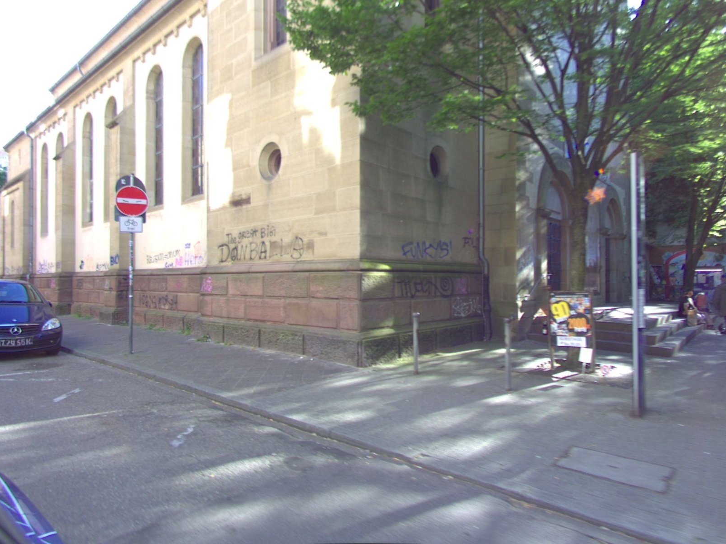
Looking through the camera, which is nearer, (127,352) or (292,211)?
(292,211)

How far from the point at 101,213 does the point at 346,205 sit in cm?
1318

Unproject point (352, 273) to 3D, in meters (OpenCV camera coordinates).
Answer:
(-0.17, 0.02, 7.60)

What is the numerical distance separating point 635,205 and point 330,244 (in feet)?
15.7

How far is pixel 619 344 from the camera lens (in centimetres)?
908

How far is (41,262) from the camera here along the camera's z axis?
22.5 m

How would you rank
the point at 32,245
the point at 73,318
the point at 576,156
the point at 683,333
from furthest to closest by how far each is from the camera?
the point at 32,245, the point at 73,318, the point at 683,333, the point at 576,156

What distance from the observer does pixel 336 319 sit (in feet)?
25.4

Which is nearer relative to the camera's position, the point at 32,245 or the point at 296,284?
the point at 296,284

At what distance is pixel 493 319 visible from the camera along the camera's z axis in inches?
414

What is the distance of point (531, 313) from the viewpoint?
10508mm

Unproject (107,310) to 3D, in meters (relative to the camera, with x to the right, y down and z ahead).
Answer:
(-8.30, 1.21, 14.84)

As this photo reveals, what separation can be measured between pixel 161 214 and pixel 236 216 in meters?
4.87

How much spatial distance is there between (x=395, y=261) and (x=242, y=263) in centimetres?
364

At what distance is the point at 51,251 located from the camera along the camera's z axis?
69.6 ft

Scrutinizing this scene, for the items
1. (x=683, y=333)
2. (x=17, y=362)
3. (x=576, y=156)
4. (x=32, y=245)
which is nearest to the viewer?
(x=576, y=156)

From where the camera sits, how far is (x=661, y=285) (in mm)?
28406

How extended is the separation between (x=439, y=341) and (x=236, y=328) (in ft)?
14.1

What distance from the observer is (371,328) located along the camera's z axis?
7565 mm

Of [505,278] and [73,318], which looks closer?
[505,278]

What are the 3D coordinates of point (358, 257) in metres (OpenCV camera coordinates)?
(-0.07, -0.24, 7.65)

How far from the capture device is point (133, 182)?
15.0 metres

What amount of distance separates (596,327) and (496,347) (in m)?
2.90
